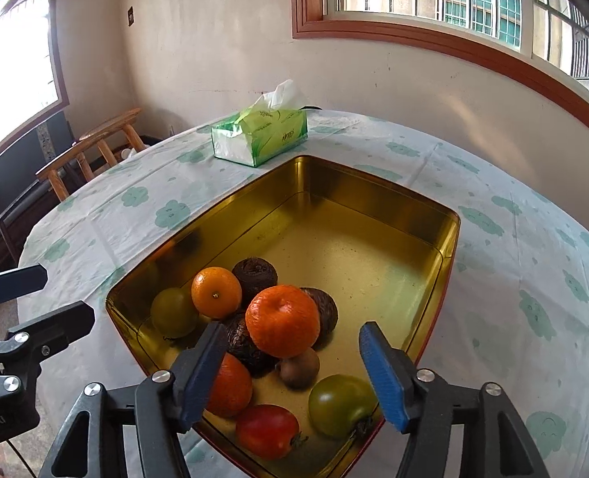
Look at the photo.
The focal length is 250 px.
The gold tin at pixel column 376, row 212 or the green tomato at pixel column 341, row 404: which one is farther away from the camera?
gold tin
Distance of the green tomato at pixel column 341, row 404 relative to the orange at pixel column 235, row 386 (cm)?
5.5
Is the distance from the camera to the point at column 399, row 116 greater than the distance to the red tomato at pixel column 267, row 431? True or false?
true
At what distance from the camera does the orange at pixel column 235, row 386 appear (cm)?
10.9
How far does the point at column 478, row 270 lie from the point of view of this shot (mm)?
202
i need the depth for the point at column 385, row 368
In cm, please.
7.5
